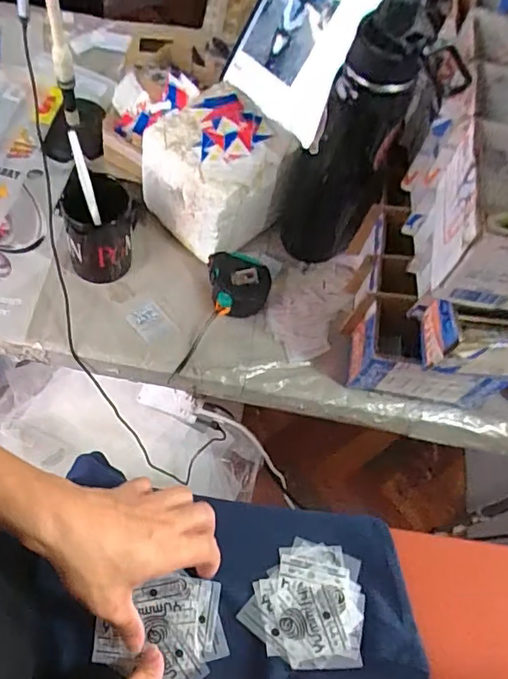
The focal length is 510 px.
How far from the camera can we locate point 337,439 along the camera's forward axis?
1412mm

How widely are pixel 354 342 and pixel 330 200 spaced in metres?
0.20

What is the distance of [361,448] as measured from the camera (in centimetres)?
141.1

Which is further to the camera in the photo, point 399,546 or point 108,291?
point 108,291

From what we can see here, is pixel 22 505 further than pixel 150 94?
No

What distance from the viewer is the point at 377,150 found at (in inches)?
25.91

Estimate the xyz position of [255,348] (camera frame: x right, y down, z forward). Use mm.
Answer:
(-5, 21, 680)

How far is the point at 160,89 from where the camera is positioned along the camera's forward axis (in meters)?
0.83

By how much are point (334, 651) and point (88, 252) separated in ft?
1.84

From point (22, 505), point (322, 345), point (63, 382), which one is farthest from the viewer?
point (63, 382)

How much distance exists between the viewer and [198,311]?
68.9cm

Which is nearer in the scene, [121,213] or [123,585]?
[123,585]

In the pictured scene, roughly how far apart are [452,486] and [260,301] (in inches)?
38.33

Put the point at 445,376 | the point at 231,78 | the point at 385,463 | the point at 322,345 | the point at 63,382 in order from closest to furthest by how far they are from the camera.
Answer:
the point at 445,376 → the point at 322,345 → the point at 231,78 → the point at 63,382 → the point at 385,463

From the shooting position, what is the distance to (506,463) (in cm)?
135.0

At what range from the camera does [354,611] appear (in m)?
0.39

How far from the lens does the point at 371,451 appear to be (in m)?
1.41

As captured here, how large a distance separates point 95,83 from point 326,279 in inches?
18.80

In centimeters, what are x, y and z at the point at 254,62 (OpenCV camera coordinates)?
(-1.6, -32.0, 76.7)

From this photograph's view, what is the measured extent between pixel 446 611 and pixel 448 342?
25.4 cm

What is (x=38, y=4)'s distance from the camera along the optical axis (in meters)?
0.97

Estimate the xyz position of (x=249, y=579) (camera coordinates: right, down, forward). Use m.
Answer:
(-0.002, 0.198, 0.395)

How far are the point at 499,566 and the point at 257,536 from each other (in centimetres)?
20.0
